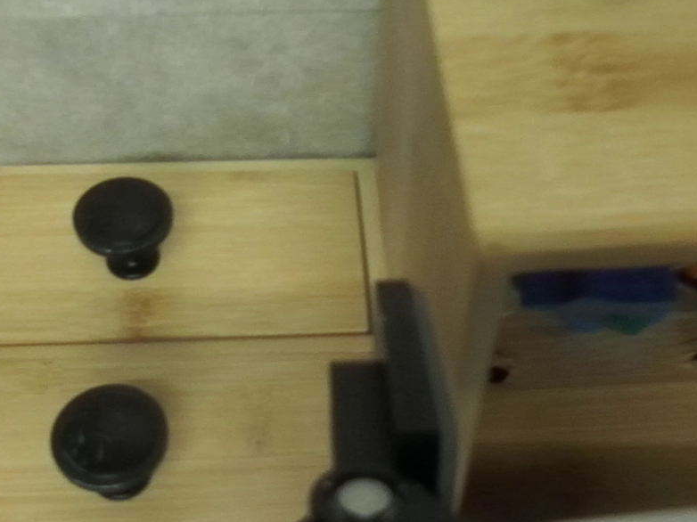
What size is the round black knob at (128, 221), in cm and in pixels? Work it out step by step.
Physical size ≈ 3.0 cm
Edge pixels: (97, 253), (162, 188)
Apparent size = √((162 - 97)² + (253 - 188)²) = 92 px
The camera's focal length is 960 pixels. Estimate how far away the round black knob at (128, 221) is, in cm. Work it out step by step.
Distance from the camera = focal length · physical size / apparent size = 960 · 3.0 / 92 = 31.3 cm
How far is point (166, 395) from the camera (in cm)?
29.1
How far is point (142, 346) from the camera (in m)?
0.30
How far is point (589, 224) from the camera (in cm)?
17.0
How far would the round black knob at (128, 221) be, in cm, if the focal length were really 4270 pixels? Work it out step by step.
Distance from the camera = focal length · physical size / apparent size = 4270 · 3.0 / 92 = 139.2 cm
